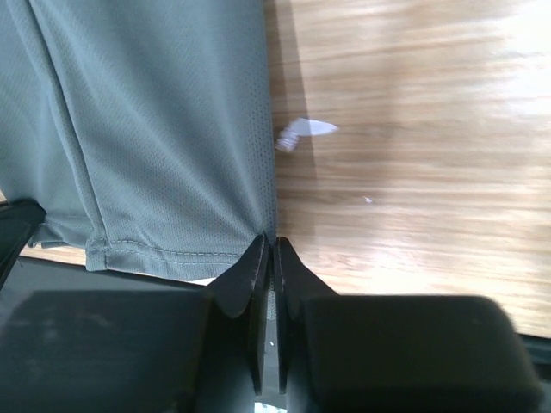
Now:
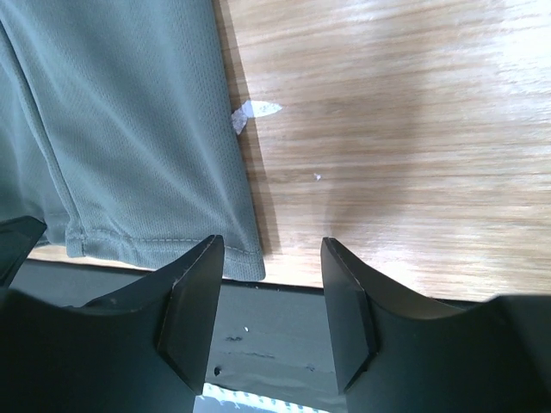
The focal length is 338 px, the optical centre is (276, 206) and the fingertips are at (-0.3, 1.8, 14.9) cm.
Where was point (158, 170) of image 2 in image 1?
[193, 186]
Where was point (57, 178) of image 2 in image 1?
[83, 186]
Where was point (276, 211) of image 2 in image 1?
[319, 231]
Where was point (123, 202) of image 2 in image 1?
[155, 214]
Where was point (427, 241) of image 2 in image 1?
[478, 271]
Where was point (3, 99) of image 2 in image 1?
[29, 100]
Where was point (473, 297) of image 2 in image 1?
[533, 331]
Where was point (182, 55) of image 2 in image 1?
[225, 69]
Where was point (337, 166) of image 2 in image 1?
[390, 191]
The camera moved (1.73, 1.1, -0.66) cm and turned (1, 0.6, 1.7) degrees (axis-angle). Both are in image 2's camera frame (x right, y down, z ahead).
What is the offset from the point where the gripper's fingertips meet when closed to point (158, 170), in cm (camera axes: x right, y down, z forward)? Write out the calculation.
Match in image 1: (193, 186)
Lens distortion: small
Corrected for the turn = (193, 186) rotated by (-1, -0.6, -1.7) degrees = (189, 194)
Disparity in x = 189 − 158 = 31 px
Pixels from centre = 189 − 276 = -87 px
Depth = (focal length × move right − pixels from centre × move ahead) ÷ disparity = (338 × 1.73 − (-87) × (-0.66)) ÷ 31 = (584.74 − 57.42) ÷ 31 = 527.32 ÷ 31 = 17.0 cm
Right of the camera = (x − centre x) × depth ÷ focal length = (158 − 276) × 17.0 ÷ 338 = -5.9 cm
Down from the camera = (y − centre y) × depth ÷ focal length = (170 − 206) × 17.0 ÷ 338 = -1.8 cm
From the fingertips = (right, down, depth) − fingertips = (-5.9, -1.8, 17.0) − (-0.3, 1.8, 14.9) = (-5.6, -3.6, 2.1) cm
Between the fingers? no
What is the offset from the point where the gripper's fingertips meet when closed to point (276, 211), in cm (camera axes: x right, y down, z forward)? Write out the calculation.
Match in image 1: (319, 231)
Lens distortion: small
Corrected for the turn = (319, 231) rotated by (-1, -0.6, -1.7) degrees = (316, 236)
Disparity in x = 316 − 276 = 40 px
Pixels from centre = 316 − 276 = 40 px
Depth = (focal length × move right − pixels from centre × move ahead) ÷ disparity = (338 × 1.73 − 40 × (-0.66)) ÷ 40 = (584.74 − (-26.4)) ÷ 40 = 611.14 ÷ 40 = 15.3 cm
Right of the camera = (x − centre x) × depth ÷ focal length = (276 − 276) × 15.3 ÷ 338 = 0.0 cm
Down from the camera = (y − centre y) × depth ÷ focal length = (211 − 206) × 15.3 ÷ 338 = 0.2 cm
From the fingertips = (right, down, depth) − fingertips = (0.0, 0.2, 15.3) − (-0.3, 1.8, 14.9) = (0.3, -1.6, 0.4) cm
Between the fingers? maybe
